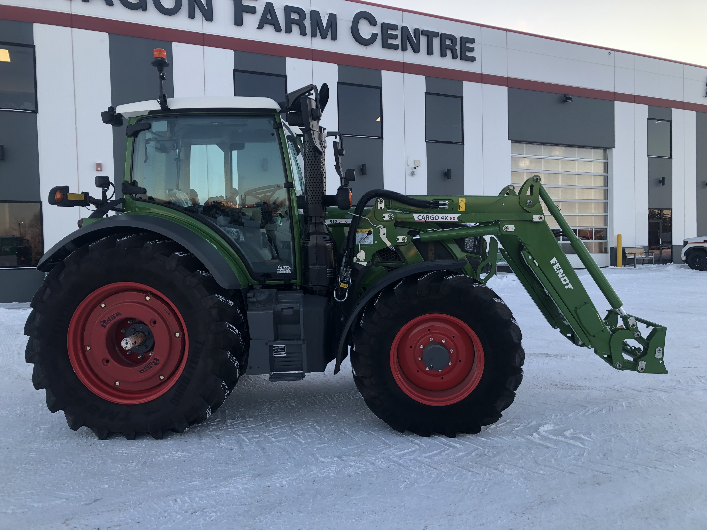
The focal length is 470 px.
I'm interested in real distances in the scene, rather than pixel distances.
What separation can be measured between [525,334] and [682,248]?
1586cm

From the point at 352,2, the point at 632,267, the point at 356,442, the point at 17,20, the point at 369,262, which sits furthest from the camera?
the point at 632,267

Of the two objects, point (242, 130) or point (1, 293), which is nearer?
point (242, 130)

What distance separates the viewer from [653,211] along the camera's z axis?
18.3m

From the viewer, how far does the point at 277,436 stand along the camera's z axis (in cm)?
318

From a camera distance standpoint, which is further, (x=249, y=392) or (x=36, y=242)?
(x=36, y=242)

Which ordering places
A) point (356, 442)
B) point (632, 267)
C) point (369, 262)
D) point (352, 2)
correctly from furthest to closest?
point (632, 267), point (352, 2), point (369, 262), point (356, 442)

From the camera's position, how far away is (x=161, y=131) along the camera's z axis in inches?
141

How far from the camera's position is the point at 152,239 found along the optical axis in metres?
3.32

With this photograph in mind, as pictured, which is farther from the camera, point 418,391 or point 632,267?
point 632,267

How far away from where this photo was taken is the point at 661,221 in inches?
728

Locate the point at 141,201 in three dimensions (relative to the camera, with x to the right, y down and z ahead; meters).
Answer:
(-1.64, -0.49, 3.63)

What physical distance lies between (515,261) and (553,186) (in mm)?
14442

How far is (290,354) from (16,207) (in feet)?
32.8

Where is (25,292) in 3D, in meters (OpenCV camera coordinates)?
(-7.24, 0.61, 10.34)

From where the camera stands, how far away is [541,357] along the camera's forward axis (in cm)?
533

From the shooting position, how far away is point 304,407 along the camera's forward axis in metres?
3.75

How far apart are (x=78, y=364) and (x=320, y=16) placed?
1177 cm

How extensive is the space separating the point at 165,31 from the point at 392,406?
1116 cm

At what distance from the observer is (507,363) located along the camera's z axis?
310 centimetres

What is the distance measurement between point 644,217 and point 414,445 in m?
18.8

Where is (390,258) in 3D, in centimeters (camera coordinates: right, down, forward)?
(30, -5, 370)

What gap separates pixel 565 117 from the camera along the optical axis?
16156 millimetres
